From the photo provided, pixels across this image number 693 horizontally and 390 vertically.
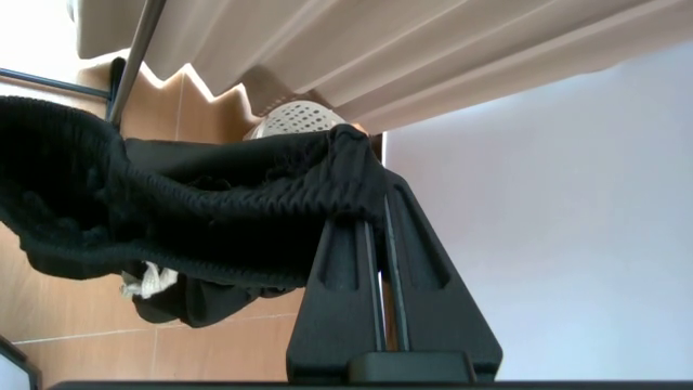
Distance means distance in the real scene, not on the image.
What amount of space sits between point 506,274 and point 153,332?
1.145m

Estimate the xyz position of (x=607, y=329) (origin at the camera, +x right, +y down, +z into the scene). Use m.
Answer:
(0.752, 0.382, 0.988)

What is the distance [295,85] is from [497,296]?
38.00 inches

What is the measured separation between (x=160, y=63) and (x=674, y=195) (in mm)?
1442

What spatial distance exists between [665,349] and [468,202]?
2.188 feet

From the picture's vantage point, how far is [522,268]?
1.158 metres

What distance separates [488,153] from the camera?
1.266 metres

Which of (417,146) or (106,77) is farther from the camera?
(417,146)

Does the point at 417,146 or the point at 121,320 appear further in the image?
the point at 417,146

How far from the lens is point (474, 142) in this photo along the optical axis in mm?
1307

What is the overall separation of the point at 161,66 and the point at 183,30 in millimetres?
216

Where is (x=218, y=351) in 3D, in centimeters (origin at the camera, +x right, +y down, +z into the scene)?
(-42.1, 51.5, 115.1)

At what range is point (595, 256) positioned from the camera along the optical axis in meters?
1.027

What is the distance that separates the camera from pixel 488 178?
49.51 inches

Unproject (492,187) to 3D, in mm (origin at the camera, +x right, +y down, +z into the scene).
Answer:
(524, -30, 1245)

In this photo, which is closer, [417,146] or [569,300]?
[569,300]

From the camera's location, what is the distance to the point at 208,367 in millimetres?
1127

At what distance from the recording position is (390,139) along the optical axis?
159.1 centimetres

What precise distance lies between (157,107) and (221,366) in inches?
34.05

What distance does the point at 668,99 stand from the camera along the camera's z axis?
0.917m

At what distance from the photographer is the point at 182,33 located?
2.766 ft
